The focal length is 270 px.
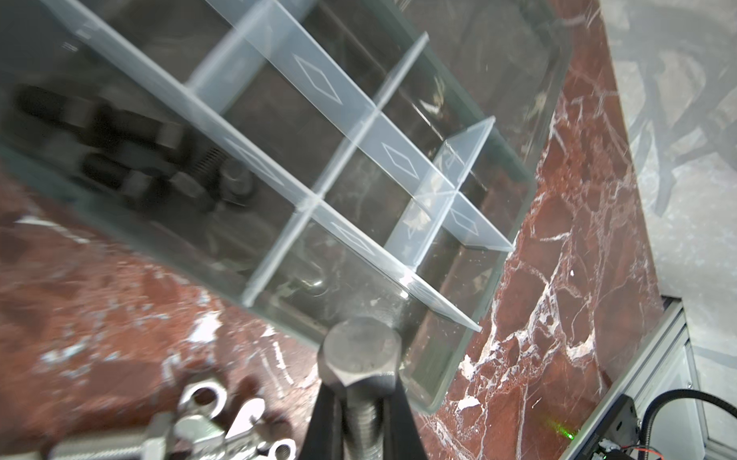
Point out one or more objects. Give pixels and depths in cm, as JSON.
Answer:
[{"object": "silver screw", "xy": [359, 368], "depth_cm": 7.7}]

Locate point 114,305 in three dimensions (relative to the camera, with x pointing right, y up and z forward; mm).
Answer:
(-146, -41, 155)

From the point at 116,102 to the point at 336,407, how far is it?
0.193m

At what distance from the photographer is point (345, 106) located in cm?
17.7

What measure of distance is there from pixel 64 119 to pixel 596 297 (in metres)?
0.521

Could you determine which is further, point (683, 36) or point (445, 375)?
point (683, 36)

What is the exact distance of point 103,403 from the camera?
6.03 inches

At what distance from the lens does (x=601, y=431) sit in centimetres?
34.3

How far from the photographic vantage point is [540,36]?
0.309 metres

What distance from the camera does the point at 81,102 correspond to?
13.1 centimetres

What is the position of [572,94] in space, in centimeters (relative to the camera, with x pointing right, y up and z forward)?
(25.6, 15.9, 33.6)

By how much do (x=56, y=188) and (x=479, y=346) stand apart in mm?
314

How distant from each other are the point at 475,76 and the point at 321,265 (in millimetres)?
229

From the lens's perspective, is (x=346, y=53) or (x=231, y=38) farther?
(x=346, y=53)

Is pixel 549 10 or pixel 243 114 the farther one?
pixel 549 10

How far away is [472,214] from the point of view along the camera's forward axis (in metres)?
0.199

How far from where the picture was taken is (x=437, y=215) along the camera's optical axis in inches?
7.21

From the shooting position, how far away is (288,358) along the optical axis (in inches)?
7.63
